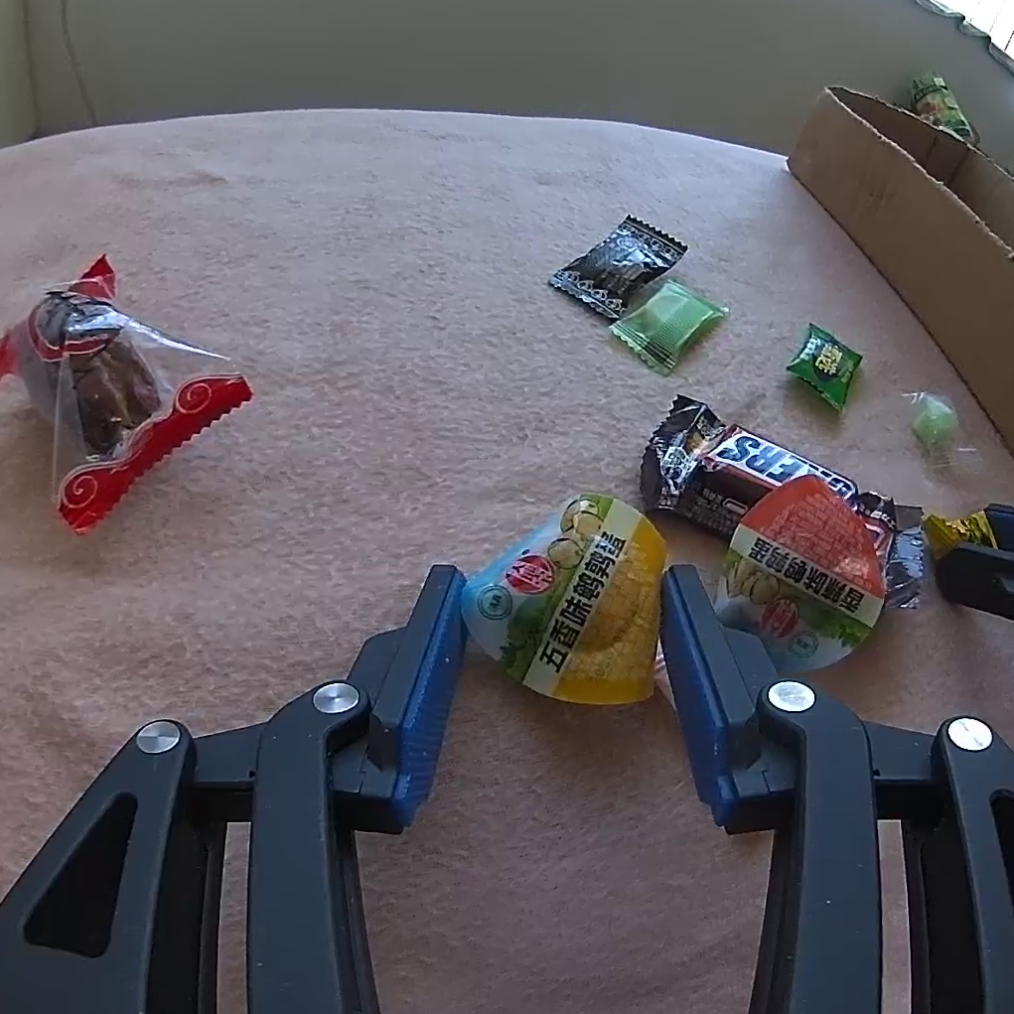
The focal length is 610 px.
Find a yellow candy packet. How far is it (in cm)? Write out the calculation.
Location: (566, 605)
Edges: (553, 696), (571, 498)
Span in pixels = sqrt((571 - 553)^2 + (696 - 498)^2) = 199 px
Physical span ≈ 4.0 cm
Distance = focal length * physical span / span in pixels = 610 * 4.0 / 199 = 12.3 cm
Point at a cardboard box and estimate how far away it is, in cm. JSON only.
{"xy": [941, 219], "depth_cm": 22.9}
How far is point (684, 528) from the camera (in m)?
0.15
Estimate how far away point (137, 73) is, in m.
0.46
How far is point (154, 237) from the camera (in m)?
0.18
